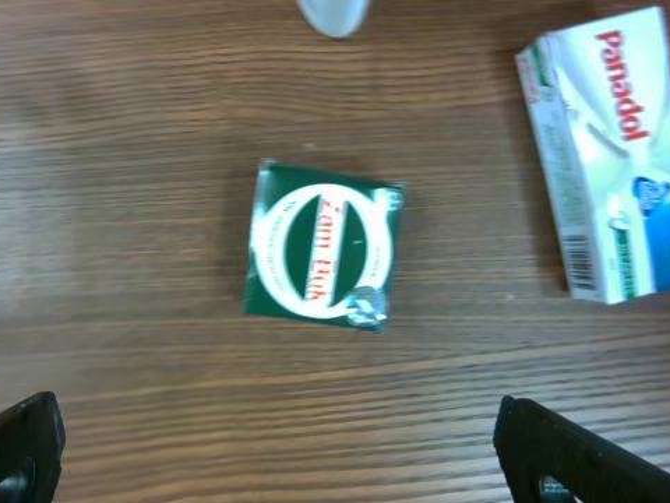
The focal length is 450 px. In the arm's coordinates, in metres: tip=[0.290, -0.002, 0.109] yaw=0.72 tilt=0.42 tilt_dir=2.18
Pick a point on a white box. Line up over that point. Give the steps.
White box: pixel (596, 64)
Spot straight below the gripper: (278, 320)
Offset right in the picture ≈ 0.132 m
Offset up in the picture ≈ 0.113 m
Picture right, in the arm's axes = (cos(yaw), sin(yaw)) = (cos(0.72), sin(0.72)) = (0.752, 0.659)
Picture up, in the arm's axes = (-sin(yaw), cos(yaw)) = (-0.659, 0.752)
Move = offset right * picture right + offset up * picture up = 0.132 * (0.752, 0.659) + 0.113 * (-0.659, 0.752) = (0.025, 0.172) m
Goal = tip + move = (0.290, -0.002) + (0.025, 0.172) = (0.315, 0.170) m
Length of the move = sqrt(0.025^2 + 0.172^2) = 0.174 m
Lined up already (within 0.02 m)? 0.174 >= 0.02, so no
